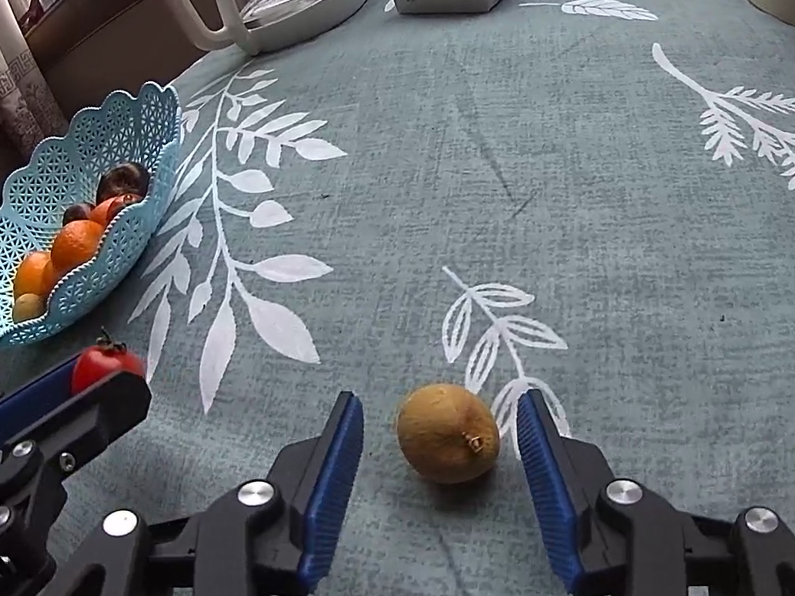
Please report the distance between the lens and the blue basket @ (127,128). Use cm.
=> 28.6 cm
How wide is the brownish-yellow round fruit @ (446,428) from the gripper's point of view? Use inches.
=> 1.0 in
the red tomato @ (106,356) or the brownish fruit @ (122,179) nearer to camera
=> The red tomato
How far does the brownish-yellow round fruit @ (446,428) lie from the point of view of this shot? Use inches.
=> 4.5 in
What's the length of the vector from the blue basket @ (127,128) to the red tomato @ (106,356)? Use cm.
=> 25.1 cm
